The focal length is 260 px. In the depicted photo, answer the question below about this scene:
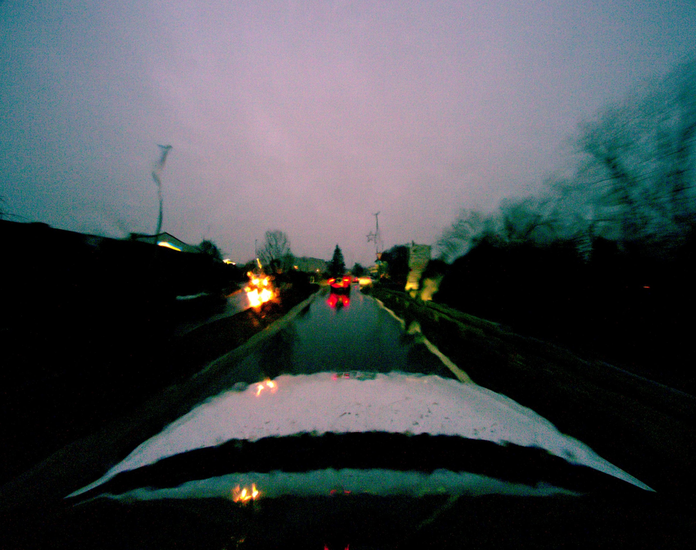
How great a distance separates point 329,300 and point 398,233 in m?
10.1

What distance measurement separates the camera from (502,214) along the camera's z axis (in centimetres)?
1371

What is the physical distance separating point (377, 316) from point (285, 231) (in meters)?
18.0

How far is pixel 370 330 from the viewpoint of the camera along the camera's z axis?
27275mm

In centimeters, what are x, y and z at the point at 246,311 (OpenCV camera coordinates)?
(-399, 141, 978)

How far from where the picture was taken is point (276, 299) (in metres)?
11.8

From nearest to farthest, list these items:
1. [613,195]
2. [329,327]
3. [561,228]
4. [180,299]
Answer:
1. [180,299]
2. [329,327]
3. [613,195]
4. [561,228]

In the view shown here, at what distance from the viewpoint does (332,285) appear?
24561mm

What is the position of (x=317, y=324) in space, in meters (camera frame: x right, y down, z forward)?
(-1.10, 1.56, 8.03)

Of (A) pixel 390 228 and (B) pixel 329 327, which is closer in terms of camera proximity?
(B) pixel 329 327

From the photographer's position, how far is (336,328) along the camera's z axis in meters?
7.62

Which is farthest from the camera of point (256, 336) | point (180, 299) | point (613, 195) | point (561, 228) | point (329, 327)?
point (561, 228)

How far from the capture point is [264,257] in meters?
11.7

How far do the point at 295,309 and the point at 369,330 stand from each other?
17.7m

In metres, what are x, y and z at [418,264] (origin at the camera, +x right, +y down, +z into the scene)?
(3.23, -0.41, 12.85)

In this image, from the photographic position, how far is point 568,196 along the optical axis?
7.89 meters

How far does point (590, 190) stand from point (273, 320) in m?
9.97

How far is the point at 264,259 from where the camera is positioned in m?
11.7

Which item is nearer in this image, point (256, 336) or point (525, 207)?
point (256, 336)

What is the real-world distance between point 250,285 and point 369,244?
525 inches

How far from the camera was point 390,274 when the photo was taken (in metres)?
27.7

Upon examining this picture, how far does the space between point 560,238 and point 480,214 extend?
22.2 feet

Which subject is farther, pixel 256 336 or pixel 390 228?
pixel 390 228
